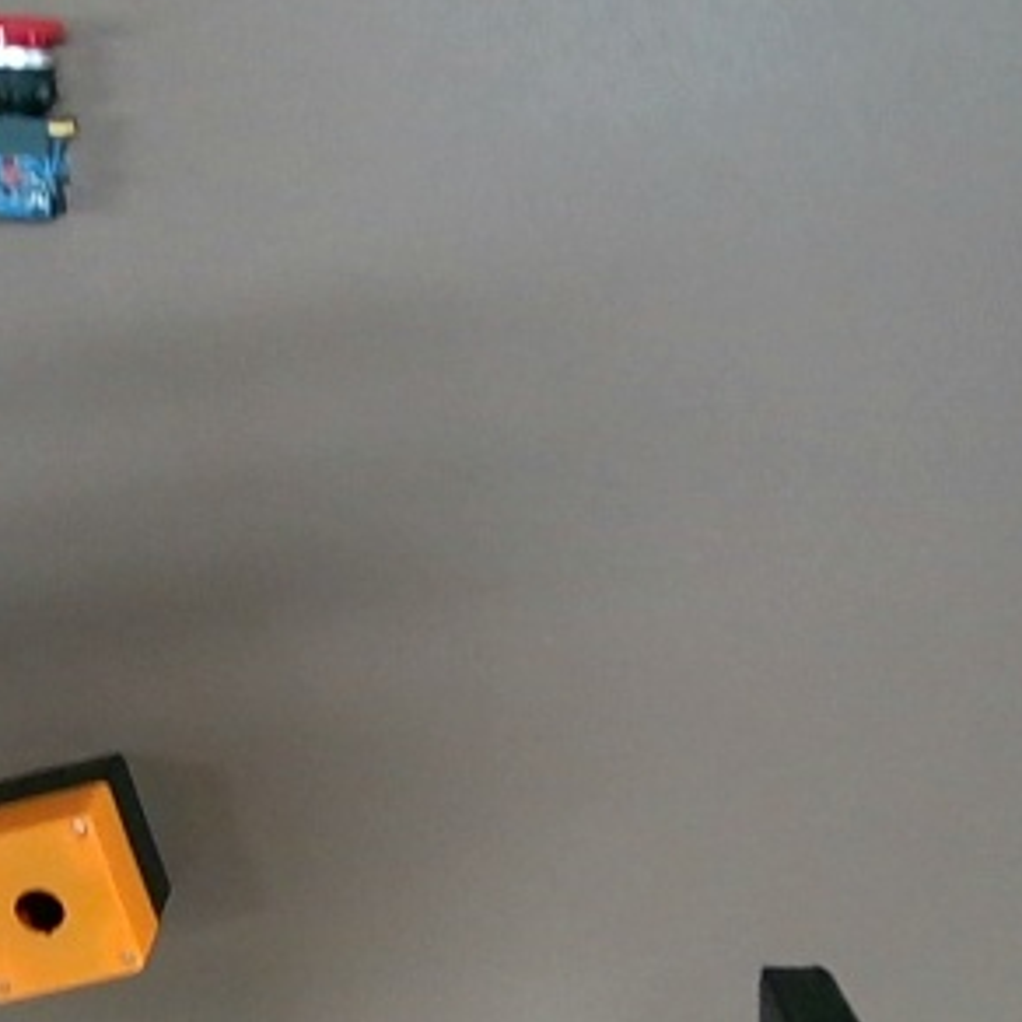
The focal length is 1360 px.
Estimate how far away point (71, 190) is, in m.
0.567
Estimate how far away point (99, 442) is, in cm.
59.5
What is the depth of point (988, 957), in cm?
66.2
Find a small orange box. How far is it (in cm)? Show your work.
Pixel: (50, 866)
Endpoints: (20, 779), (88, 982)
Size in the image = √((88 - 20)² + (982 - 779)²) = 214 px
Actual size ≈ 9.7 cm
Depth = focal length · actual size / size in the image = 1360 · 9.7 / 214 = 61.6 cm
